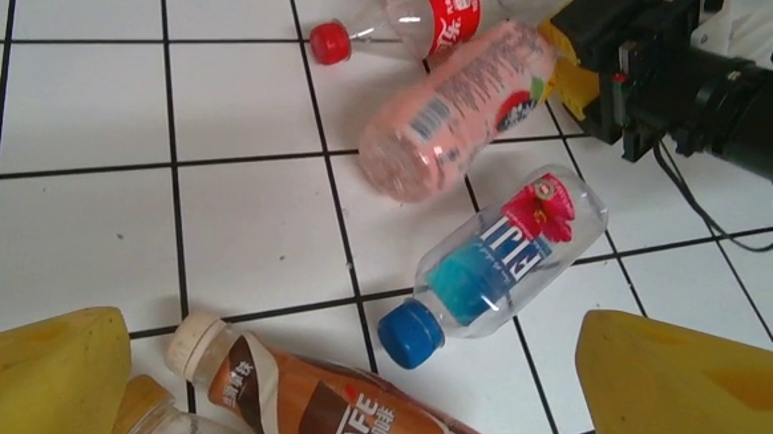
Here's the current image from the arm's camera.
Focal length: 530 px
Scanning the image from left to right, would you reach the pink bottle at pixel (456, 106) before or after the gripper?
After.
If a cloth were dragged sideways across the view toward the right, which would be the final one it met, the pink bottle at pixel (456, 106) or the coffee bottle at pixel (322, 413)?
The pink bottle.
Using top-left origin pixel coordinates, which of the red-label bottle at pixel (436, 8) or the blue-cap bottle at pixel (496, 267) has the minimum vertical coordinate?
The red-label bottle.
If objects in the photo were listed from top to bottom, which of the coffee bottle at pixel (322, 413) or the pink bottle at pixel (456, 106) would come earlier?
The pink bottle.
